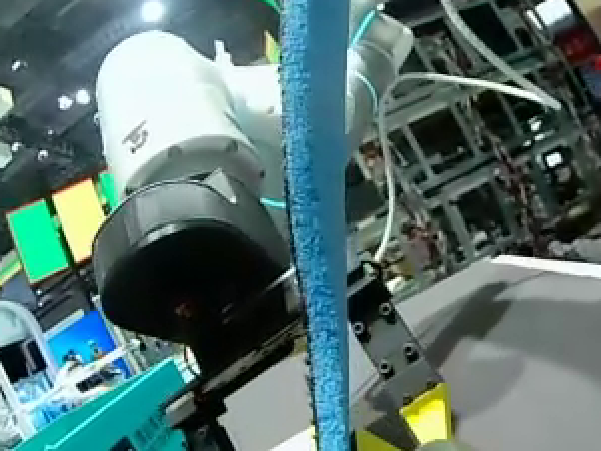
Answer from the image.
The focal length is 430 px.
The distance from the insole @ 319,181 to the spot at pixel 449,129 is 2.46 m.
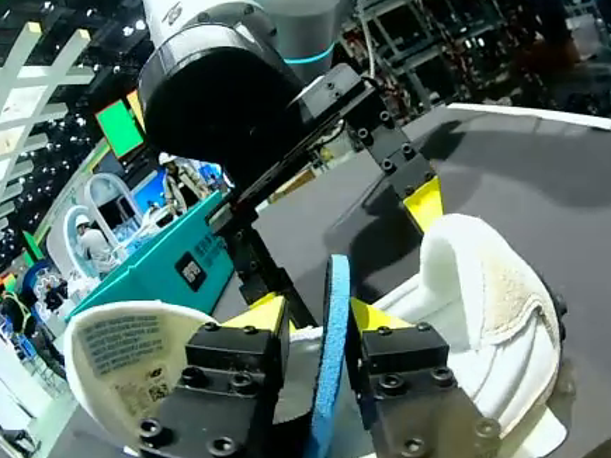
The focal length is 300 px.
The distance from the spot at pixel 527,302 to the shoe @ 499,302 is 0.01 m.
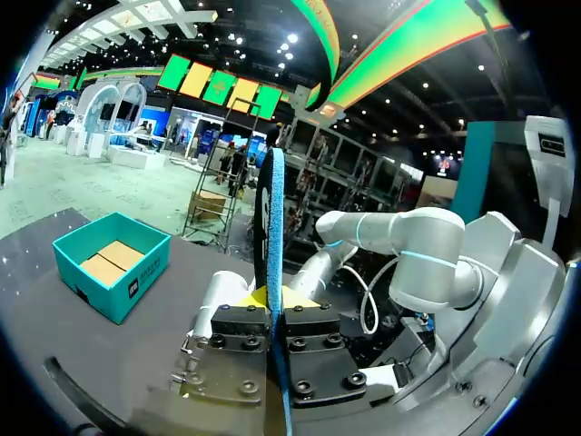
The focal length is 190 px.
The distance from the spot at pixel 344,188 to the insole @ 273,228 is 2.38 m.
